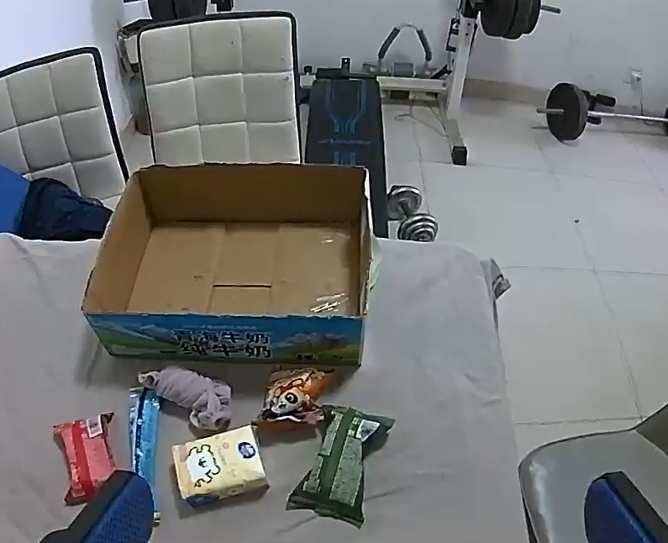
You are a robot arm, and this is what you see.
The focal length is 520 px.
Depth reading at the red packet at pixel (85,450)? Tell me briefly.
51.4cm or so.

Checking: how far is the orange snack bag at pixel (295,400) from the blue stick pack at pixel (144,429)? Tell me briefly.
Around 17.6cm, point to point.

If you stretched a string from the green packet at pixel (344,463) straight to the yellow tissue pack at pixel (219,467), how long would it be? Tell me briefly.
I get 13.2cm.

At what distance from the camera does the orange snack bag at pixel (295,400) appear? Tell me briefly.
It's roughly 55.9cm from the lens.

Estimate the camera's range to the grey rolled cloth at pixel (198,394). Tell me briefly.
Close to 56.2cm.

Please give distance of the surface at (423,80) from the grey rolled cloth at pixel (198,394). Tell me briefly.
I'd say 192.4cm.

how far the red packet at pixel (85,450) from the surface at (213,519)
Tell me briefly.
Straight line: 17.2cm.

